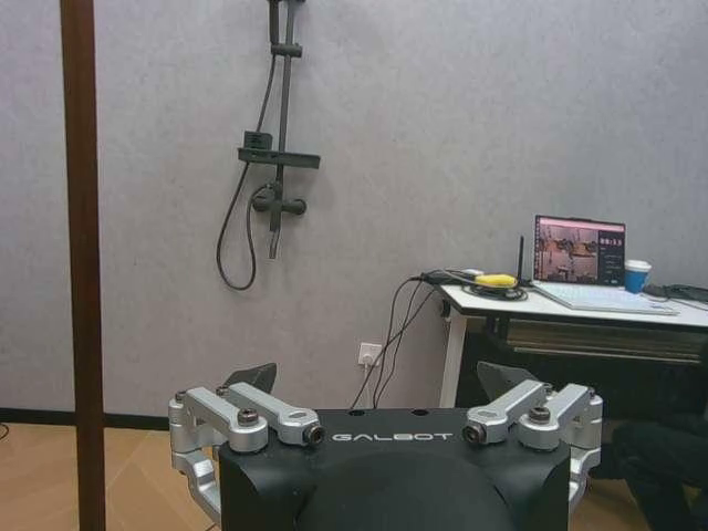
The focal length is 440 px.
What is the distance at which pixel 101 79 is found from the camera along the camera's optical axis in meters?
1.51

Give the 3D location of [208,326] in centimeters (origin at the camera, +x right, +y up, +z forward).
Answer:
(-56.8, -21.5, 168.1)

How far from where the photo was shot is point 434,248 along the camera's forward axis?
1669 mm

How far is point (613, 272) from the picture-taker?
1517 millimetres

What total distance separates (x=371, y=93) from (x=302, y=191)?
0.43 m

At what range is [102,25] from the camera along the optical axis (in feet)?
4.77

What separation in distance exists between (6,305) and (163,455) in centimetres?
82.7

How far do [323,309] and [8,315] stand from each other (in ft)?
3.93

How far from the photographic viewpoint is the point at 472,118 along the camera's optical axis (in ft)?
5.22

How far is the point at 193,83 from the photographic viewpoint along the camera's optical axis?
1528 millimetres

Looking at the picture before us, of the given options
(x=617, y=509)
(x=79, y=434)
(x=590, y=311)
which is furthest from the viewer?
(x=617, y=509)

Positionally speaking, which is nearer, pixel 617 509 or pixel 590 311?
pixel 590 311

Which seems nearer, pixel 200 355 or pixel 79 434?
pixel 79 434

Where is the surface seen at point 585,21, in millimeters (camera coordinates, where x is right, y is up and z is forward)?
(824, 895, 1547)

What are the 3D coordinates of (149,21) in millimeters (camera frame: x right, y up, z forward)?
(-709, 861, 1489)

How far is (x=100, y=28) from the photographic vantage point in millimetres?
1450

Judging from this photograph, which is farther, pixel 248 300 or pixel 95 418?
pixel 248 300

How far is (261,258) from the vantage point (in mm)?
1645

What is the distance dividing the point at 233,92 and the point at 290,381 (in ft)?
3.62

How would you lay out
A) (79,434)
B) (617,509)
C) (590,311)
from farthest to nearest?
(617,509) > (590,311) > (79,434)

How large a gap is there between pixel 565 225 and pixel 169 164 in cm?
141.6

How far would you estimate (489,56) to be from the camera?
5.100 ft

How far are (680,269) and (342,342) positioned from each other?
1.38 metres
